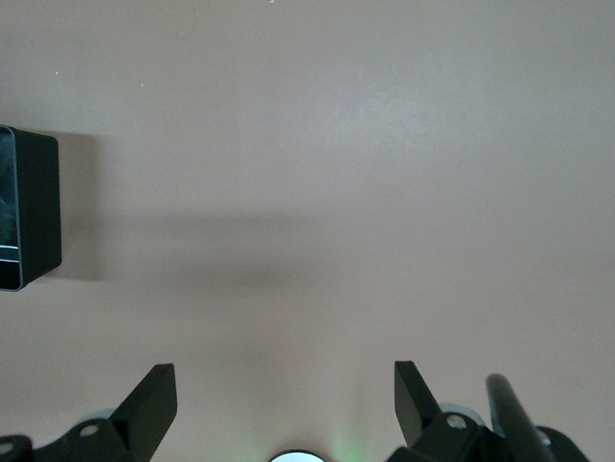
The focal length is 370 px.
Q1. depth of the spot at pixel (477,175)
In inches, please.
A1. 23.8 in

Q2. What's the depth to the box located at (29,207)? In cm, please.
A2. 54.0 cm

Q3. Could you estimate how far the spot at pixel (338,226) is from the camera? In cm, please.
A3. 62.7 cm

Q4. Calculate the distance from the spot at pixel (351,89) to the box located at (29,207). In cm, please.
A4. 51.5 cm

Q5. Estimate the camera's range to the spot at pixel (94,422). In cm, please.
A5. 10.9 cm

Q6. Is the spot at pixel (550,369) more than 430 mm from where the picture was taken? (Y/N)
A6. Y

